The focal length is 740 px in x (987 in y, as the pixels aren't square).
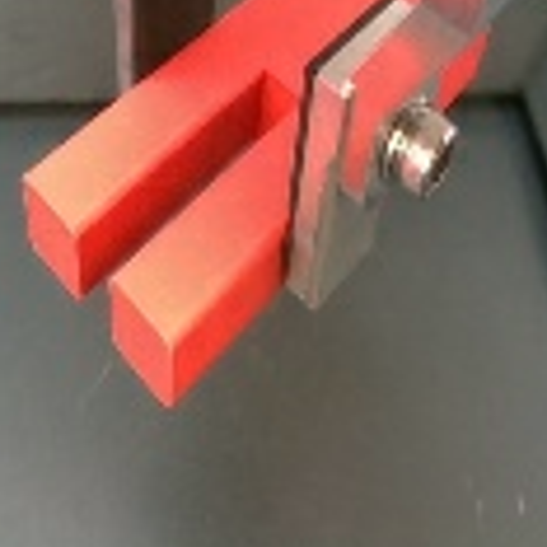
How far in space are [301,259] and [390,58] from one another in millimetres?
33

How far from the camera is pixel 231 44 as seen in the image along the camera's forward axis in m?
0.161

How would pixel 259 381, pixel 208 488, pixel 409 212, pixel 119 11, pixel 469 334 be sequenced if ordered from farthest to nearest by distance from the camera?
pixel 409 212
pixel 469 334
pixel 259 381
pixel 208 488
pixel 119 11

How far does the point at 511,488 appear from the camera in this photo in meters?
0.245

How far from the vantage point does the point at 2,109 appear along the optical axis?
11.24 inches

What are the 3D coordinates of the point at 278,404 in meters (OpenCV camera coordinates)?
(0.001, 0.033, 0.246)

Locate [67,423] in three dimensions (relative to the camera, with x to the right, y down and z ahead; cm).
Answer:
(-6.7, 3.7, 23.2)

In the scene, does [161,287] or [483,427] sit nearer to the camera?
[161,287]

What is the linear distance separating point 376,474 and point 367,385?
0.97 inches

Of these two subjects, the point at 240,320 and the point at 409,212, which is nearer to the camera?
the point at 240,320

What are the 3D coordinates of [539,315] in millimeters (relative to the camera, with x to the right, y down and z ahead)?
(96, 12, 278)

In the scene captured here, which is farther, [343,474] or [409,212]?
[409,212]

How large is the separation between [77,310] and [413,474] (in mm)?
121

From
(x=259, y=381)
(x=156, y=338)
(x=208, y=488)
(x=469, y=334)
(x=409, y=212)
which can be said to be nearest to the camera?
(x=156, y=338)

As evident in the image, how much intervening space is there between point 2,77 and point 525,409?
21.3 centimetres

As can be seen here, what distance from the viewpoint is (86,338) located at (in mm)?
246

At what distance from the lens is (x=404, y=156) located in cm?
12.1

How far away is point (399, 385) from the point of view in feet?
0.839

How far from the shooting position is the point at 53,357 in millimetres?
242

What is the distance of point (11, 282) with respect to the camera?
25.2 centimetres

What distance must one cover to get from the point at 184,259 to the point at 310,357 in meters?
0.131

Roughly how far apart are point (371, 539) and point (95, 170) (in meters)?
0.136

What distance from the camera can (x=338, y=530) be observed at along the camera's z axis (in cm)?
22.9
